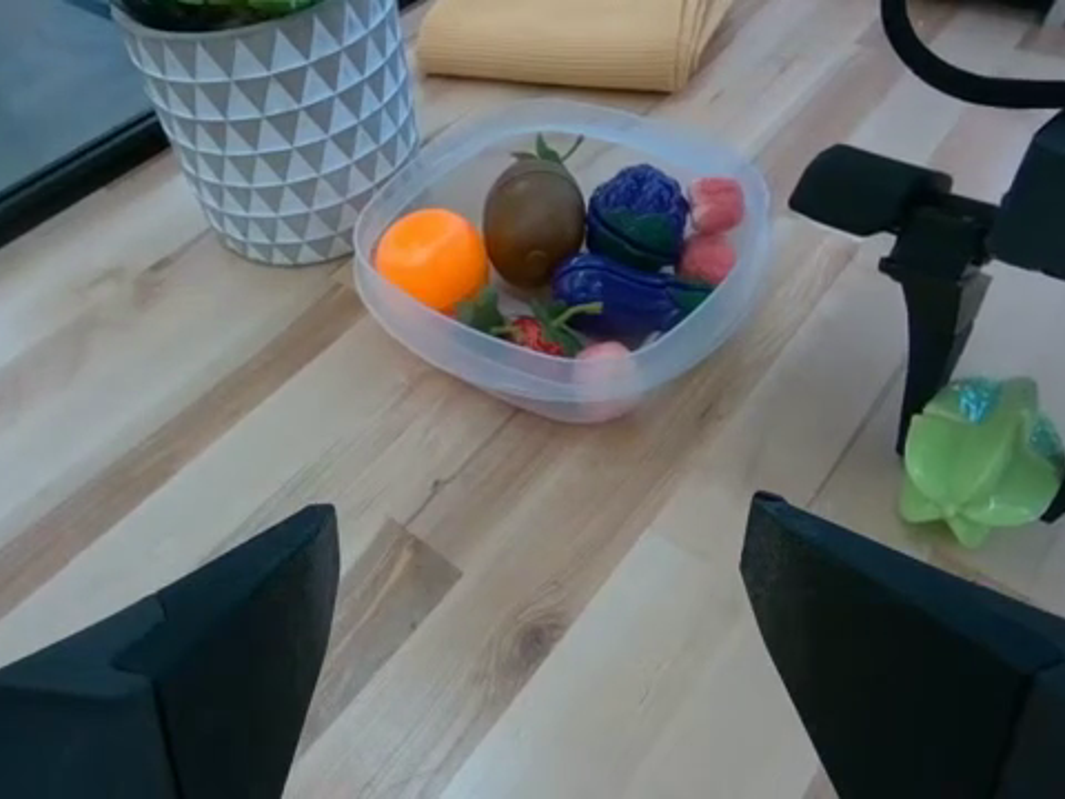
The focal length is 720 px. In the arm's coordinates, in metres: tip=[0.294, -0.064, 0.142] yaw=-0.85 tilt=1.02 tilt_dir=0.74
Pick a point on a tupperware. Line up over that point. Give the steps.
Tupperware: at (566, 389)
Where the gripper would land: (516, 768)
Error right in the image ≈ 0.024 m
Error up in the image ≈ 0.126 m
Image right, in the arm's axes = (cos(yaw), sin(yaw)) = (cos(-0.85), sin(-0.85)) = (0.660, -0.751)
Image up, in the arm's axes = (-sin(yaw), cos(yaw)) = (0.751, 0.660)
Move = error right * image right + error up * image up = 0.024 * (0.660, -0.751) + 0.126 * (0.751, 0.660) = (0.110, 0.065) m
New position = tip + move = (0.294, -0.064) + (0.110, 0.065) = (0.404, 0.001) m
Length of the move = sqrt(0.110^2 + 0.065^2) = 0.128 m
Lined up already (within 0.02 m)? 0.128 >= 0.02, so no
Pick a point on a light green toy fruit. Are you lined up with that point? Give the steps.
Light green toy fruit: at (986, 458)
Where the gripper would land: (516, 768)
Error right in the image ≈ 0.164 m
Error up in the image ≈ 0.085 m
Image right, in the arm's axes = (cos(yaw), sin(yaw)) = (cos(-0.85), sin(-0.85)) = (0.660, -0.751)
Image up, in the arm's axes = (-sin(yaw), cos(yaw)) = (0.751, 0.660)
Move = error right * image right + error up * image up = 0.164 * (0.660, -0.751) + 0.085 * (0.751, 0.660) = (0.172, -0.067) m
New position = tip + move = (0.294, -0.064) + (0.172, -0.067) = (0.466, -0.131) m
Length of the move = sqrt(0.172^2 + (-0.067)^2) = 0.185 m
Lined up (within 0.02 m)? 0.185 >= 0.02, so no
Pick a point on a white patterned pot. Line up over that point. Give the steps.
White patterned pot: at (280, 96)
Where the gripper would land: (516, 768)
Error right in the image ≈ -0.096 m
Error up in the image ≈ 0.253 m
Image right, in the arm's axes = (cos(yaw), sin(yaw)) = (cos(-0.85), sin(-0.85)) = (0.660, -0.751)
Image up, in the arm's axes = (-sin(yaw), cos(yaw)) = (0.751, 0.660)
Move = error right * image right + error up * image up = -0.096 * (0.660, -0.751) + 0.253 * (0.751, 0.660) = (0.127, 0.239) m
New position = tip + move = (0.294, -0.064) + (0.127, 0.239) = (0.421, 0.175) m
Length of the move = sqrt(0.127^2 + 0.239^2) = 0.271 m
Lined up already (within 0.02 m)? 0.271 >= 0.02, so no
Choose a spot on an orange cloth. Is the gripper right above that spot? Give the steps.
Orange cloth: at (573, 43)
Where the gripper would land: (516, 768)
Error right in the image ≈ 0.055 m
Error up in the image ≈ 0.423 m
Image right, in the arm's axes = (cos(yaw), sin(yaw)) = (cos(-0.85), sin(-0.85)) = (0.660, -0.751)
Image up, in the arm's axes = (-sin(yaw), cos(yaw)) = (0.751, 0.660)
Move = error right * image right + error up * image up = 0.055 * (0.660, -0.751) + 0.423 * (0.751, 0.660) = (0.354, 0.238) m
New position = tip + move = (0.294, -0.064) + (0.354, 0.238) = (0.648, 0.174) m
Length of the move = sqrt(0.354^2 + 0.238^2) = 0.427 m
Lined up (within 0.02 m)? 0.427 >= 0.02, so no
